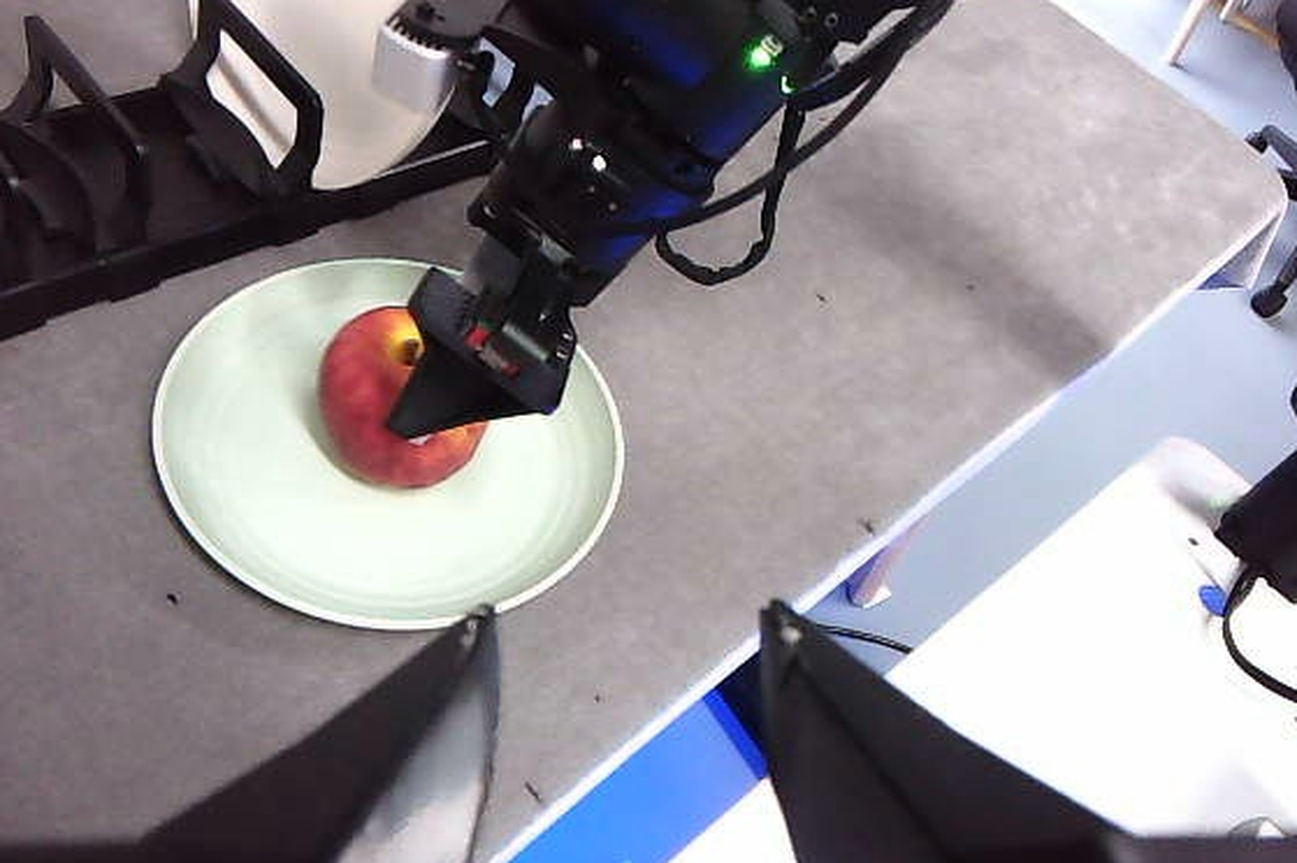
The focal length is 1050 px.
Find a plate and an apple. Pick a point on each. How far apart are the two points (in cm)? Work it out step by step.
Plate: at (342, 550), depth ≈ 43.7 cm
Apple: at (372, 353), depth ≈ 42.7 cm
Offset across the image ≈ 8.3 cm
Depth offset = 43.7 − 42.7 = 1.0 cm
Total distance = √(offset across the image² + depth offset²) = √(8.3² + 1.0²) = 8.4 cm
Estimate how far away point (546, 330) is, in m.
0.398
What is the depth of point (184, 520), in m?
0.406
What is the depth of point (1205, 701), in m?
0.513
